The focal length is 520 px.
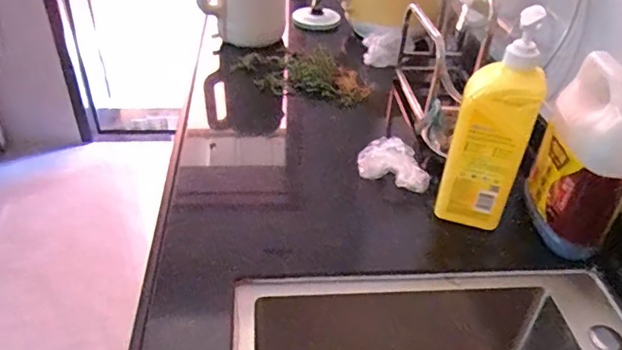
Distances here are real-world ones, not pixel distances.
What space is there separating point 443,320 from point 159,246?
0.374 m

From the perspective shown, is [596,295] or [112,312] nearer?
[596,295]

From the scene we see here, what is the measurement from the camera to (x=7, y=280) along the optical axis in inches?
68.92

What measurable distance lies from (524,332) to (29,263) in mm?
1677

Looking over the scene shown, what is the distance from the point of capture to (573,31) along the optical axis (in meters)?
0.729

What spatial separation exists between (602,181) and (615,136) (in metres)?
0.056

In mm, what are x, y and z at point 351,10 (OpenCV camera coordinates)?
(90, -370, 1166)

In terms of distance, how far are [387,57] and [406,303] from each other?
61.5cm

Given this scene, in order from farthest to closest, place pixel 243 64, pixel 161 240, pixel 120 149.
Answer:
pixel 120 149
pixel 243 64
pixel 161 240

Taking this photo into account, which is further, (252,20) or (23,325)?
(23,325)

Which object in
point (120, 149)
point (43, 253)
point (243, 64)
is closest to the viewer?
point (243, 64)

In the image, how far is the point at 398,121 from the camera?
3.787 ft

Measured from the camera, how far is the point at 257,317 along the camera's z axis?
1.989ft

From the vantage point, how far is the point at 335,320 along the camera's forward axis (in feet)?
2.102

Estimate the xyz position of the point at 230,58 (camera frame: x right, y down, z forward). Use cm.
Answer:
(-17.6, -25.5, 113.3)

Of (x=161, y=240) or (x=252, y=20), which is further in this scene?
(x=252, y=20)

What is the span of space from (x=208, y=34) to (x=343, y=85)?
1.316 feet

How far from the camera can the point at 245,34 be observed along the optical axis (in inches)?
44.57

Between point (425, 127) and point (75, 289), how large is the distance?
140.2cm

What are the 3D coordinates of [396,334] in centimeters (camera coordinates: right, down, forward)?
(10.9, 20.4, 66.3)

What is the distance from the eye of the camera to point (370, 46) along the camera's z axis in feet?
3.512

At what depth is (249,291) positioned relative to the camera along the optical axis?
602 mm

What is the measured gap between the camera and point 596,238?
624mm
